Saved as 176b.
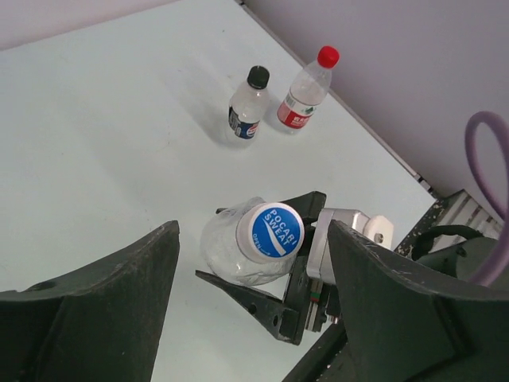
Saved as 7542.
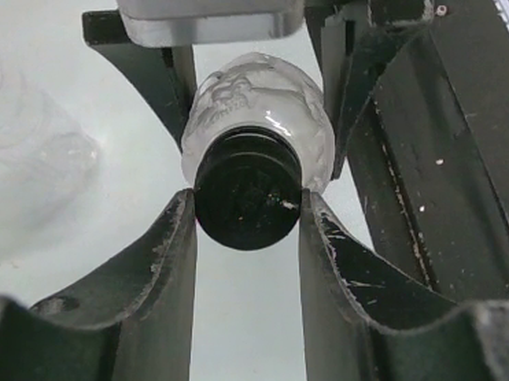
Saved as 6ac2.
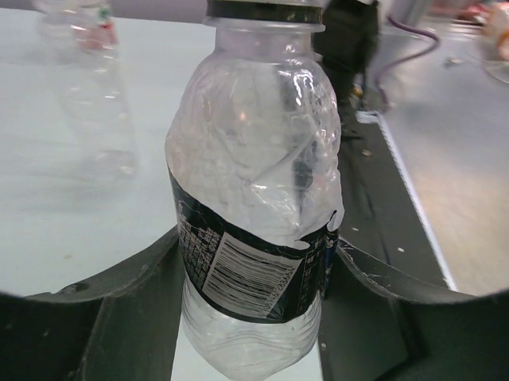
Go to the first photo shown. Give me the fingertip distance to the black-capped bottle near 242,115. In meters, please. It's 0.365 m.
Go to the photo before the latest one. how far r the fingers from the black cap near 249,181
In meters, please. Something like 0.007 m.
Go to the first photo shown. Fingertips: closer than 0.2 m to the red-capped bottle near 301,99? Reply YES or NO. NO.
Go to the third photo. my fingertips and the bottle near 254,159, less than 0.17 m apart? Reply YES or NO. YES.
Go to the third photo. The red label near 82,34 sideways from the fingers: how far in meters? Something like 0.142 m to the left.
